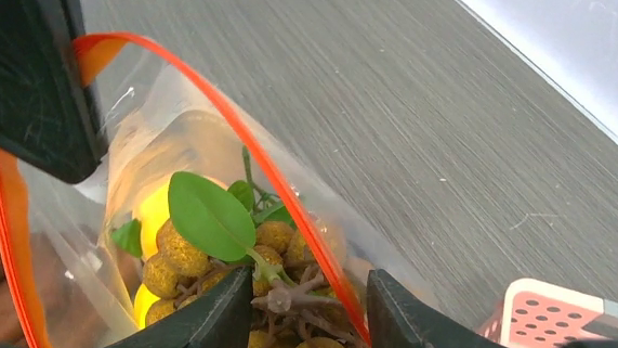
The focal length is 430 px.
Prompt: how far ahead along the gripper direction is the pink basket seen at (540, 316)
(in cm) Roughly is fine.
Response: 6 cm or so.

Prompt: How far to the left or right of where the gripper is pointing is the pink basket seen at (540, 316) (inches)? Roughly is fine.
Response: Maybe 6 in right.

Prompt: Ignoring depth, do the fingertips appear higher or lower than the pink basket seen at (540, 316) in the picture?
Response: The fingertips are higher in the picture.

